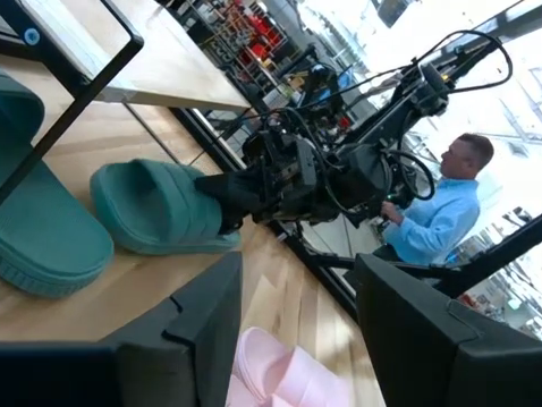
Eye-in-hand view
If the green slide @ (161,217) were pushed sideways toward the image's nearest edge, would it go left or right?
A. right
B. left
B. left
A list sorted from nearest to farthest from the camera puts the thin black metal frame bar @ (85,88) before the green slide. Is that order wrong or correct?
A. correct
B. wrong
A. correct
Towing the green slide and the thin black metal frame bar away from the lens together, is the thin black metal frame bar the trailing one?
A. no
B. yes
B. yes
